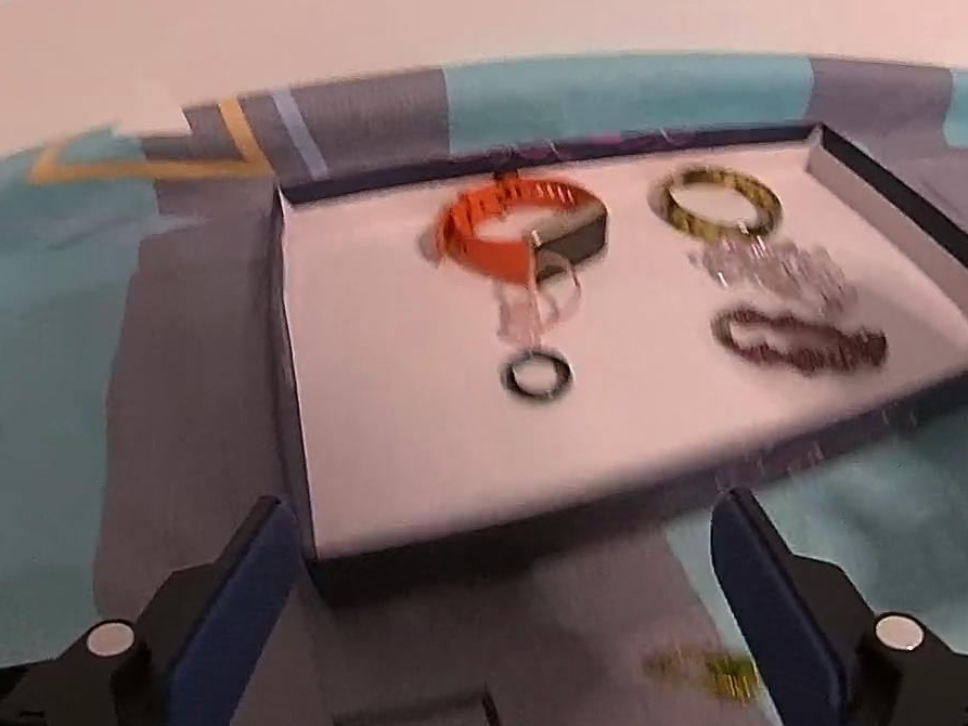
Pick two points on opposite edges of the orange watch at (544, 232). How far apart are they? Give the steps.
Actual size ≈ 7.1 cm
Endpoints: (435, 220), (604, 240)
Size in the image = √((604 − 435)² + (240 − 220)²) = 170 px
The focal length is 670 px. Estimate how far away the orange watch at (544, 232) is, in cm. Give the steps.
Depth = focal length × actual size / size in the image = 670 × 7.1 / 170 = 28.0 cm
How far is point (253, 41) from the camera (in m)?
0.318
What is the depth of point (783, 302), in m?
0.261
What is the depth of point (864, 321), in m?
0.255
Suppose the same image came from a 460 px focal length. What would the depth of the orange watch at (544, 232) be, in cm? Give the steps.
Depth = focal length × actual size / size in the image = 460 × 7.1 / 170 = 19.2 cm
